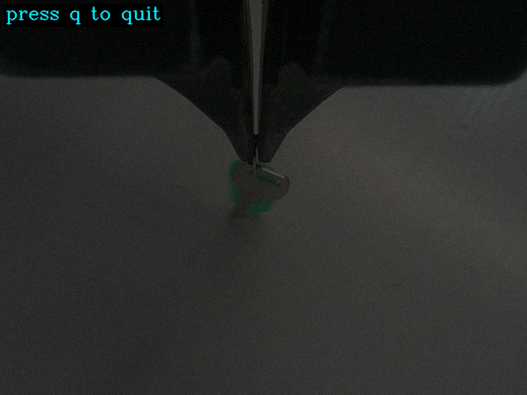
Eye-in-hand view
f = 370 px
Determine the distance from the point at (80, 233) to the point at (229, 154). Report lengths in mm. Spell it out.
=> Ninety-five millimetres.
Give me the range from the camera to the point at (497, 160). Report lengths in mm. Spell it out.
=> One hundred ninety-eight millimetres.
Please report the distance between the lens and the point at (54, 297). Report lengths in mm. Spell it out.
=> One hundred ninety-three millimetres.
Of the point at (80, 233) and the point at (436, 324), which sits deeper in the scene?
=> The point at (80, 233).
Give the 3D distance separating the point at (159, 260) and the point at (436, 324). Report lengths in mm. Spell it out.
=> One hundred forty-one millimetres.
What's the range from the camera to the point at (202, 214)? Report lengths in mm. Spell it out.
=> Two hundred one millimetres.
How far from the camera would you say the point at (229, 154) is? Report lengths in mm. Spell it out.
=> Two hundred eleven millimetres.
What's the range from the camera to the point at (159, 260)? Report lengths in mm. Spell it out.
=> One hundred ninety-five millimetres.
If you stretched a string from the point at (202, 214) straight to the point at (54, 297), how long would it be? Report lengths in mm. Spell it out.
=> Ninety millimetres.
